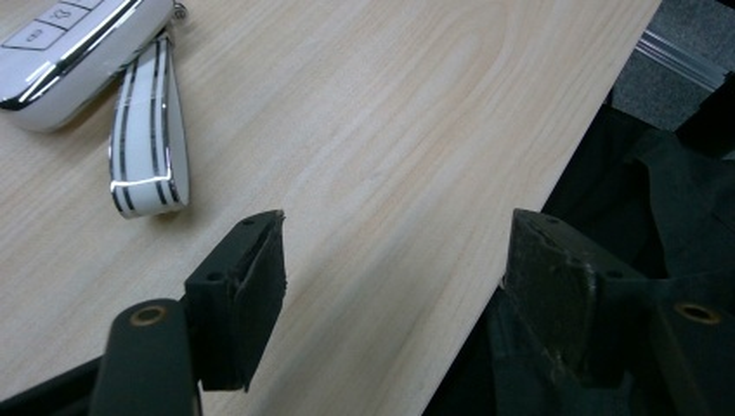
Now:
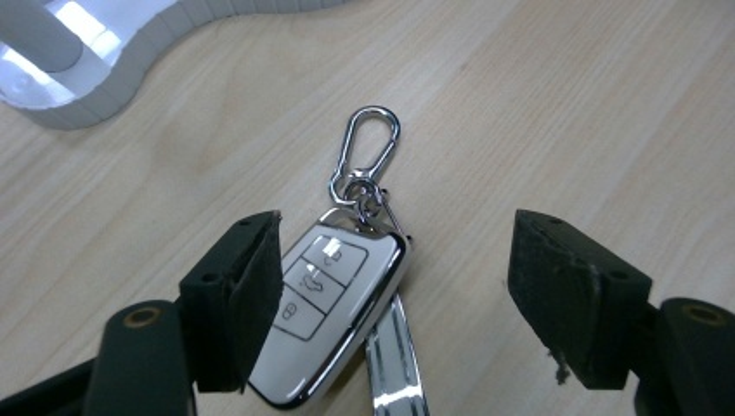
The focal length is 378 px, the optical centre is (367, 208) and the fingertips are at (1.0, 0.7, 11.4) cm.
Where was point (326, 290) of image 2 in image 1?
[73, 15]
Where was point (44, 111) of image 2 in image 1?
out of view
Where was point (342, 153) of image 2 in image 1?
out of view
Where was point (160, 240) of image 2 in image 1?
out of view
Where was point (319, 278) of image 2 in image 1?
[68, 9]
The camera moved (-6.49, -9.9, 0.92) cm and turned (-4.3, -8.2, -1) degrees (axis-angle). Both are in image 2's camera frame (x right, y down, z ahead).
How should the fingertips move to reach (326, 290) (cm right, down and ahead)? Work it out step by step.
Same point in image 1: (73, 15)
Lens distortion: small
Without the rotation = (73, 15) rotated by (4.3, 8.2, 1) degrees = (145, -6)
Disparity in y = -6 − 290 = -296 px
Pixels from centre = -6 − 208 = -214 px
Depth = (focal length × move down − pixels from centre × move ahead) ÷ disparity = (378 × (-9.9) − (-214) × 0.92) ÷ (-296) = (-3742.2 − (-196.88)) ÷ (-296) = -3545.32 ÷ (-296) = 12.0 cm
Right of the camera = (x − centre x) × depth ÷ focal length = (326 − 367) × 12.0 ÷ 378 = -1.3 cm
Down from the camera = (y − centre y) × depth ÷ focal length = (290 − 208) × 12.0 ÷ 378 = 2.6 cm
Offset = (right, down, depth) − fingertips = (-1.3, 2.6, 12.0) − (1.0, 0.7, 11.4) = (-2.3, 1.9, 0.6) cm
Between the fingers? no
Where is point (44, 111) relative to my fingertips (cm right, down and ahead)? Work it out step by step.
Same point in image 1: out of view, so can't triangulate
Depth by eye ≈ 14.8 cm
Right of the camera ≈ -12.8 cm
Down from the camera ≈ -3.8 cm
Offset = (right, down, depth) − fingertips = (-12.8, -3.8, 14.8) − (1.0, 0.7, 11.4) = (-13.8, -4.5, 3.4) cm
Between the fingers? no
